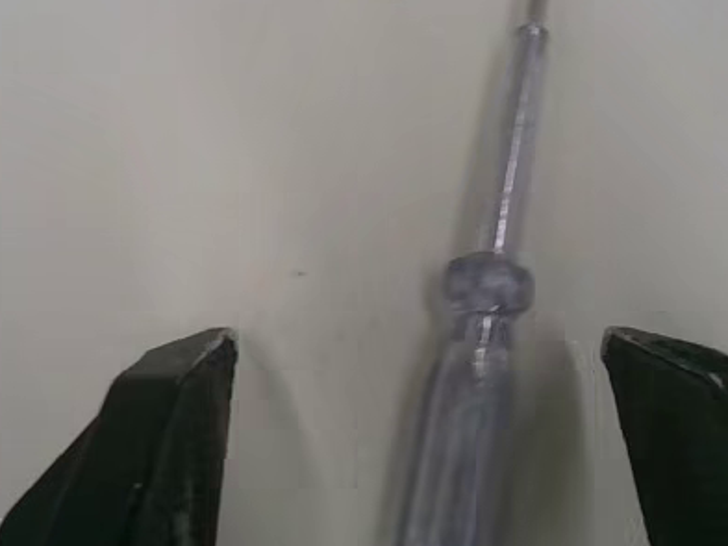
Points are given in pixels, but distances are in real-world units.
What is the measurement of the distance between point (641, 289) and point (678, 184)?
1.8cm

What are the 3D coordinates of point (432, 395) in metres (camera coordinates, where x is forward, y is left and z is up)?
(0.105, -0.010, -0.018)

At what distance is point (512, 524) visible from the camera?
0.335ft

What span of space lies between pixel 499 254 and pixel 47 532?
0.233ft

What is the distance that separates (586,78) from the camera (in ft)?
0.376

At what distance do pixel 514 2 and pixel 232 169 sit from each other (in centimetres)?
5.2

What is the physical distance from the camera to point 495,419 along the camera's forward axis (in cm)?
10.3

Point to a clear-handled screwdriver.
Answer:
(497,282)

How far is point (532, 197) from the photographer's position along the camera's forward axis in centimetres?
11.1

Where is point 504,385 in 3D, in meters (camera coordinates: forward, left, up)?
(0.104, -0.020, -0.016)

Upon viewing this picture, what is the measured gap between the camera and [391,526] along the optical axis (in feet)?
0.334

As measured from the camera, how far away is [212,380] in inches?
3.66

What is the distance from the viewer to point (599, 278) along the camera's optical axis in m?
0.109

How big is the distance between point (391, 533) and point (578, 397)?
3.3 cm

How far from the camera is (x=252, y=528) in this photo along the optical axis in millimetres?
102
